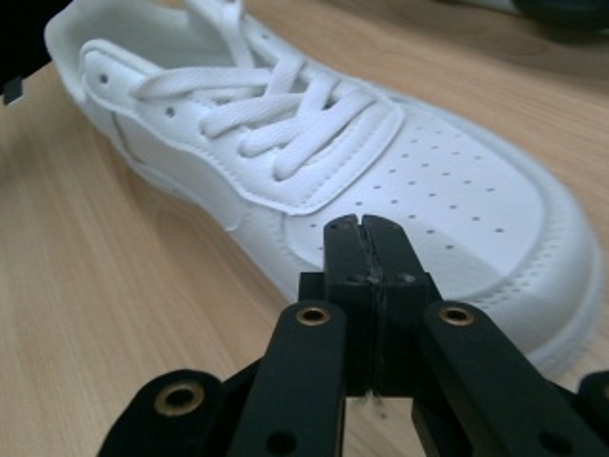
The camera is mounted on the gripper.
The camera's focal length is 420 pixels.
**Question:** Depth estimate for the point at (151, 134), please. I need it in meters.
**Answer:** ~0.140 m.

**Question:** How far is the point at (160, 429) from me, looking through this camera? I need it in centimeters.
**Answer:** ~5.1 cm.

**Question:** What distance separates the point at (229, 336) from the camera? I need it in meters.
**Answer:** ~0.192 m.

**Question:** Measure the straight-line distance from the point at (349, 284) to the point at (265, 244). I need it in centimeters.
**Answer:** ~5.5 cm.

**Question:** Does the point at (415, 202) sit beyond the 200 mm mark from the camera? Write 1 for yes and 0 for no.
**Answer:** 0

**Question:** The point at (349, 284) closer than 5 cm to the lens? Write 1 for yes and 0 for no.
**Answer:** 0

